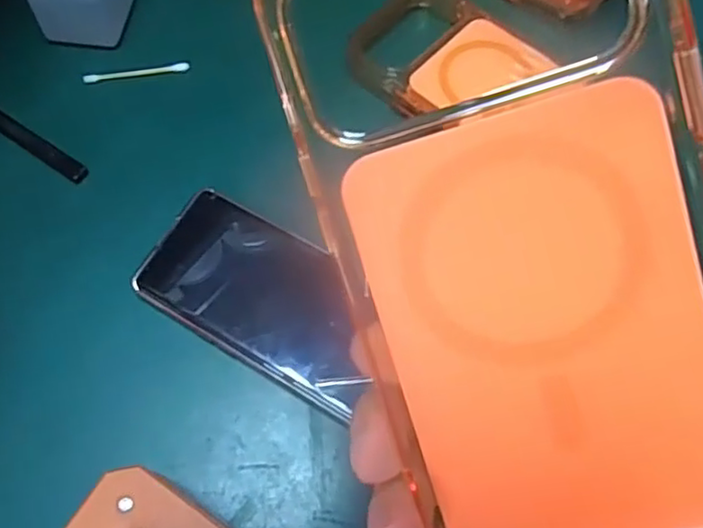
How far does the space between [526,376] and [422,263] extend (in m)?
0.037

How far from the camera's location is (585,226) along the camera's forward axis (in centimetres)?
15.3

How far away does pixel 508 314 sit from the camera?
16.0 centimetres

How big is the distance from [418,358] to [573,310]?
0.038 metres

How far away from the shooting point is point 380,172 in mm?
151

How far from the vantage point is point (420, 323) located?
161 mm

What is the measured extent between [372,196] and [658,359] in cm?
7.6

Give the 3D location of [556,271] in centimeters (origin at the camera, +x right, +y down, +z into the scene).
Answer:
(4.7, 0.1, 15.7)

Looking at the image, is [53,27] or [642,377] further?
[53,27]

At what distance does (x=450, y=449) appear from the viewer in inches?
6.74

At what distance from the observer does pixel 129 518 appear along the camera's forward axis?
250 millimetres

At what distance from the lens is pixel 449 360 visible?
6.45 inches

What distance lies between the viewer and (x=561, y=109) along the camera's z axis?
146 millimetres

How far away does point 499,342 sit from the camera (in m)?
0.162

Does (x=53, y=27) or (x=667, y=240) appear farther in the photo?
(x=53, y=27)

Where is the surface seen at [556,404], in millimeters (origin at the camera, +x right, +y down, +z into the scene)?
(49, 34, 165)

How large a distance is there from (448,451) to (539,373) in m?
0.031

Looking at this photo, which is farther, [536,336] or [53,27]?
[53,27]

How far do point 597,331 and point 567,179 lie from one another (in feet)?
0.120

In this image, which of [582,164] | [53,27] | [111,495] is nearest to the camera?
[582,164]

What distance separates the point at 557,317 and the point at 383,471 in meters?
0.055

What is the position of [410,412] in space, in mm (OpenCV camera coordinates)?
(14, 37, 168)

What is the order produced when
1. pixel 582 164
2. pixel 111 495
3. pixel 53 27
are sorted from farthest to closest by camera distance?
1. pixel 53 27
2. pixel 111 495
3. pixel 582 164
